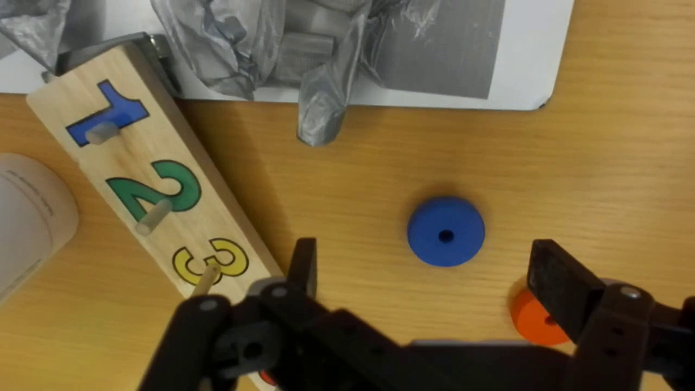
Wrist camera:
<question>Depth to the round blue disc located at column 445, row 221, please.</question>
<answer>0.191 m</answer>
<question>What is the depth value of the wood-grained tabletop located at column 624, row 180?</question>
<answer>0.183 m</answer>
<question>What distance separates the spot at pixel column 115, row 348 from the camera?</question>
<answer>0.273 m</answer>
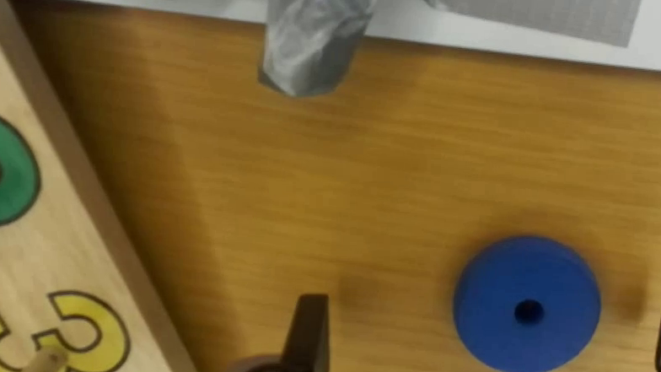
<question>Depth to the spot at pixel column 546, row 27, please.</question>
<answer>0.138 m</answer>
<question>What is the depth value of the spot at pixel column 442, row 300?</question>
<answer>0.162 m</answer>
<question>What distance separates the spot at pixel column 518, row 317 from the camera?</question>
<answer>0.153 m</answer>
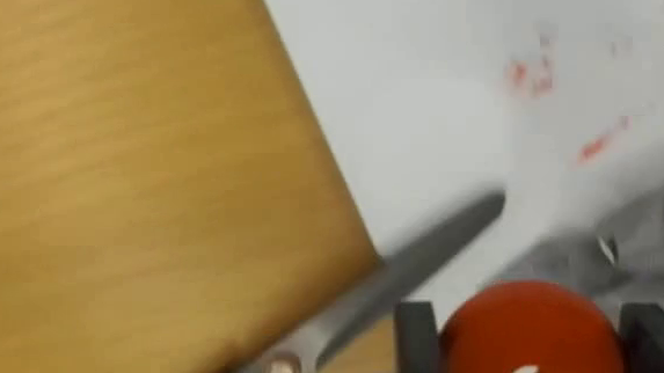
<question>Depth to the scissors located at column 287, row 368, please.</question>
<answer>0.253 m</answer>
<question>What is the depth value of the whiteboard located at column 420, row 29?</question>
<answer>0.214 m</answer>
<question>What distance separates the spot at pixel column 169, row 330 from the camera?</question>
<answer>0.256 m</answer>
